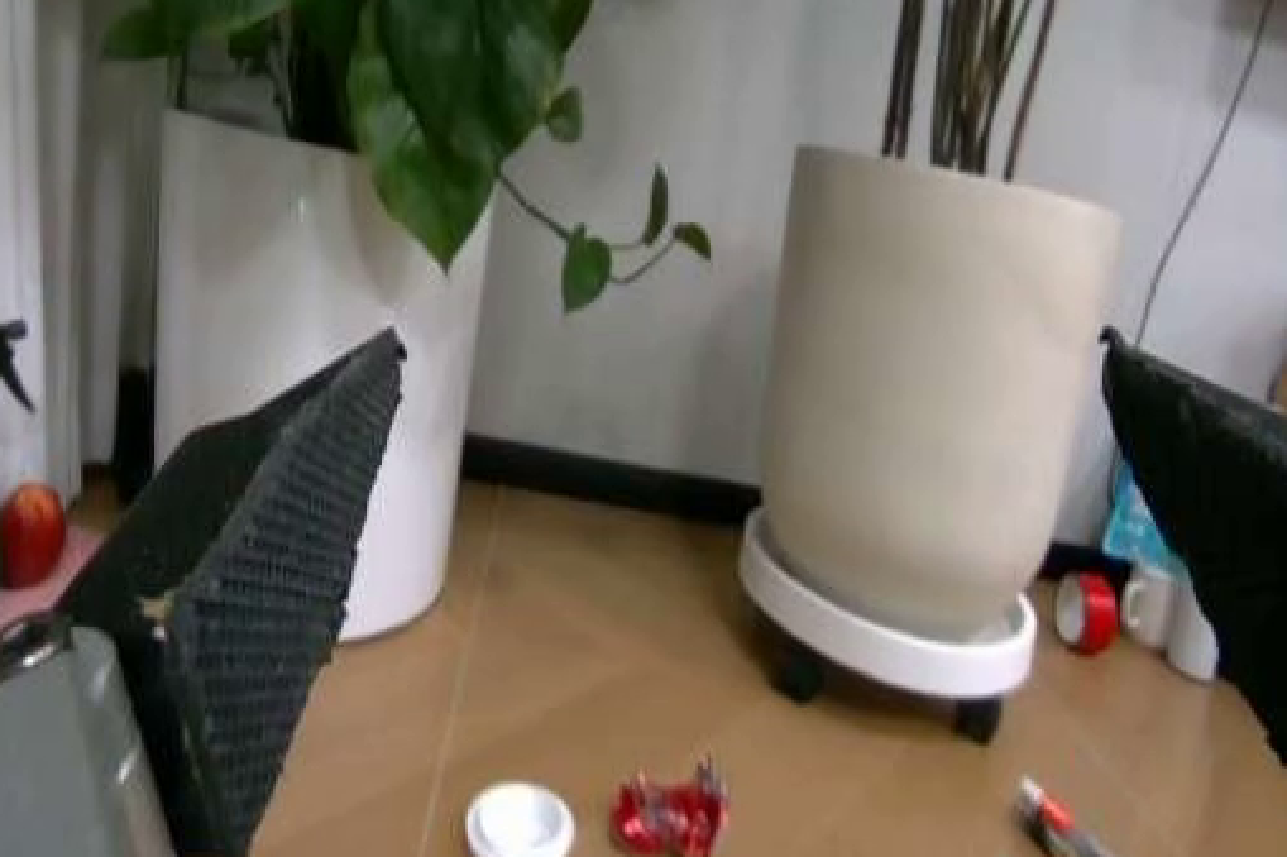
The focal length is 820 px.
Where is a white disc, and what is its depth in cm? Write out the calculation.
Location: (517, 830)
Edges: (463, 831), (575, 831)
Apparent size = 575 − 463 = 112 px
Real size ≈ 9.4 cm
Distance = focal length × real size ÷ apparent size = 820 × 9.4 ÷ 112 = 68.8 cm
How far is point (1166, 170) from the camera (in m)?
1.44
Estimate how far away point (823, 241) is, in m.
0.97
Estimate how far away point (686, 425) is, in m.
1.41
